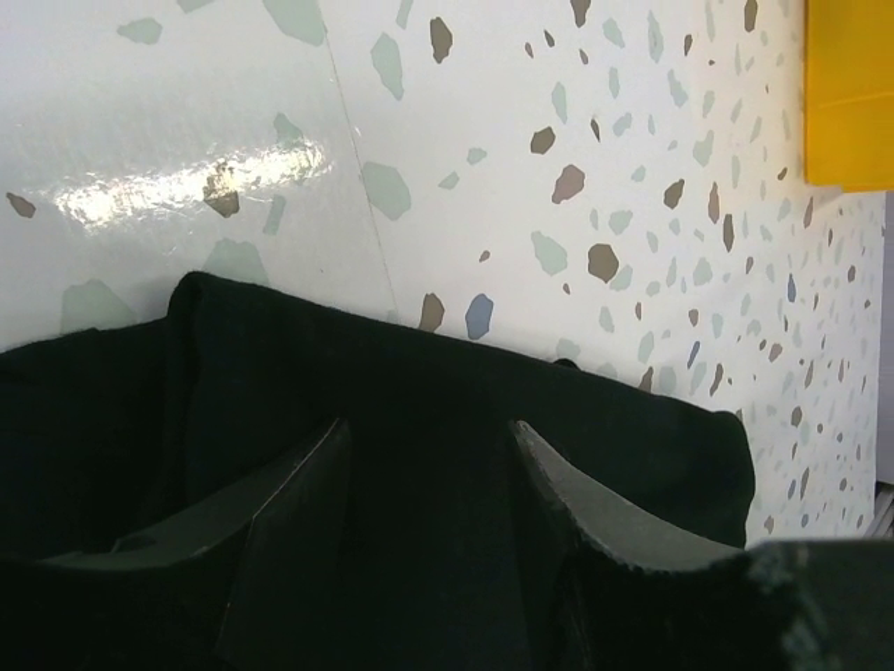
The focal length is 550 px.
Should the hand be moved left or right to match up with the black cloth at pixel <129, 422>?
left
